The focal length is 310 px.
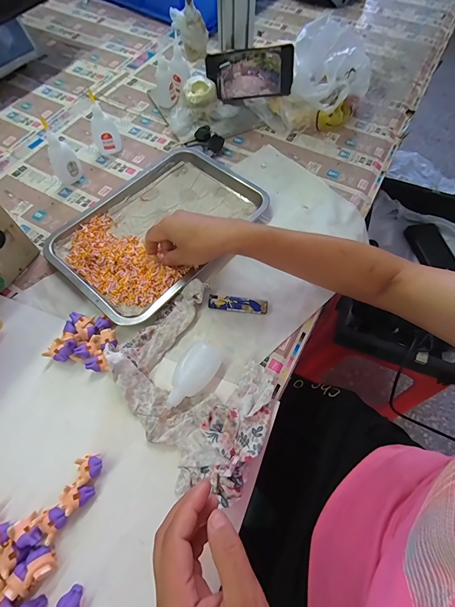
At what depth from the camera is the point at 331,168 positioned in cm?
54.7

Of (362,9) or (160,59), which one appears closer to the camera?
(160,59)

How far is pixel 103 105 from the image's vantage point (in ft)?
2.06

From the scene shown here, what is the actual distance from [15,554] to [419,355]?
0.60m

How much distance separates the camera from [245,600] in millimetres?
198

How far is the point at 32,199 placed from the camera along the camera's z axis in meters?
0.51

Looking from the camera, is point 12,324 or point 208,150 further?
point 208,150

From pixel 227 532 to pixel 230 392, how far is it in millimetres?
156

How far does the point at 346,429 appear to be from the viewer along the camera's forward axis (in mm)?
453

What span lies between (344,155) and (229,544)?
0.60m

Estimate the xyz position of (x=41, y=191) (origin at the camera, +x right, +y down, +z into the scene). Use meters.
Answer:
(-0.317, -0.190, 0.520)

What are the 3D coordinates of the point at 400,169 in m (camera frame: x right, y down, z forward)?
(0.849, -0.660, 1.503)

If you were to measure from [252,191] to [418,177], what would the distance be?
4.614 ft

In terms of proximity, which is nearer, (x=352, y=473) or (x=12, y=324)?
(x=352, y=473)

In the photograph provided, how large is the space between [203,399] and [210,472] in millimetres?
77

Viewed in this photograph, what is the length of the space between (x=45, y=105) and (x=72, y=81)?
9.3 centimetres

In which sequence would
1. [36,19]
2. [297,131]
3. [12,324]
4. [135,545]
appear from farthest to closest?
[36,19] → [297,131] → [12,324] → [135,545]

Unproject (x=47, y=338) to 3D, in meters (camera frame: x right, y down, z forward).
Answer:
(-0.237, 0.046, 0.401)

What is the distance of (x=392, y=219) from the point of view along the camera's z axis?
76.4 cm

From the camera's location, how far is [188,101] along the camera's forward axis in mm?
566

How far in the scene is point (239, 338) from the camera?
1.323ft

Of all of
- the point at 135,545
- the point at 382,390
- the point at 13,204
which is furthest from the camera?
the point at 382,390

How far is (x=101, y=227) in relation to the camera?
0.48 meters
